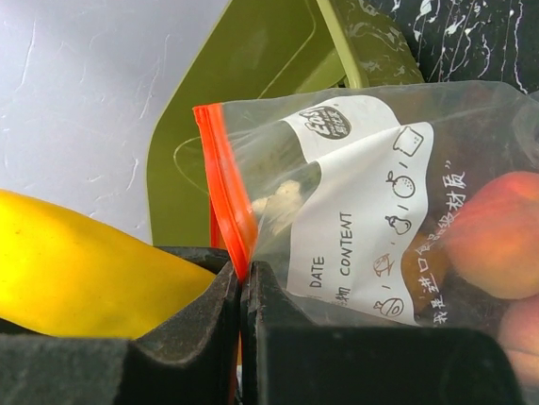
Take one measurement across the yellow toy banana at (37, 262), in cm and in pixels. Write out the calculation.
Physical size ≈ 3.4 cm
Opposite edges: (14, 322), (60, 207)
Apparent size = sqrt((60 - 14)^2 + (322 - 207)^2) = 124 px
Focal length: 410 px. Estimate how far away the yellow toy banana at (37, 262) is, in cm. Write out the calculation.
Distance from the camera = focal length * physical size / apparent size = 410 * 3.4 / 124 = 11.2 cm
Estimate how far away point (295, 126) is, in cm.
17.4
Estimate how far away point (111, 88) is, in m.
0.688
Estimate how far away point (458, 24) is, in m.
0.400
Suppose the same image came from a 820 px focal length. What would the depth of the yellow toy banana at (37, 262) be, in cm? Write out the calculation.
Distance from the camera = focal length * physical size / apparent size = 820 * 3.4 / 124 = 22.5 cm
